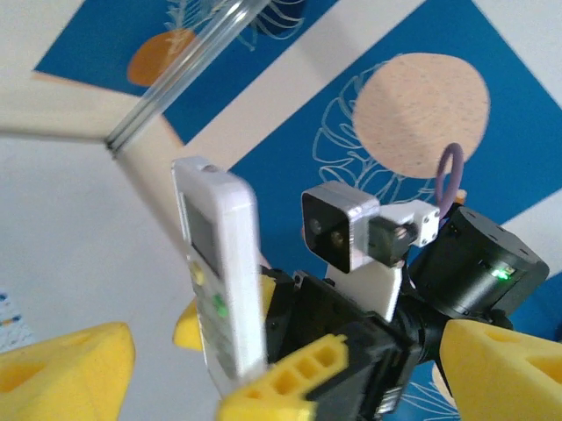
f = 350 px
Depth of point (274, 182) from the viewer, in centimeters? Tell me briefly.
The distance between the lens and point (274, 182) is 74.7 centimeters.
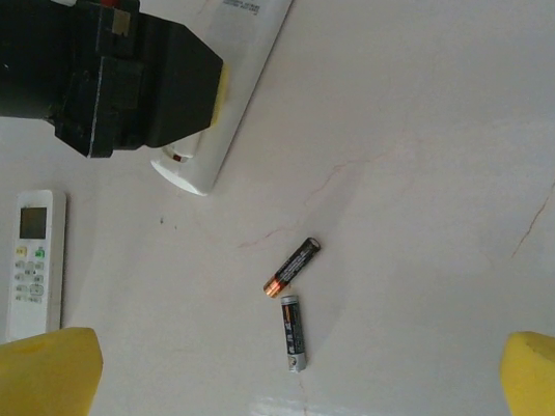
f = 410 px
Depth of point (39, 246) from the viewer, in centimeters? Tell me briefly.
The distance between the lens and point (39, 246) is 34.4 centimeters.
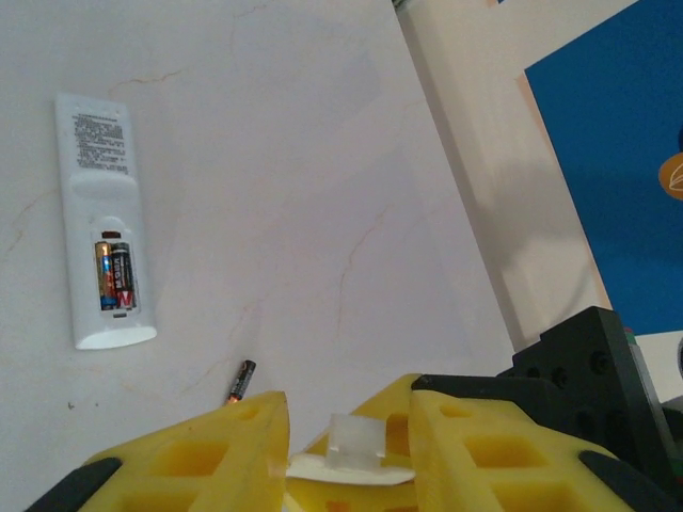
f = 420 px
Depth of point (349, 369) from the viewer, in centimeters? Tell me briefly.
The distance between the lens and point (349, 369) is 41.1 centimeters.
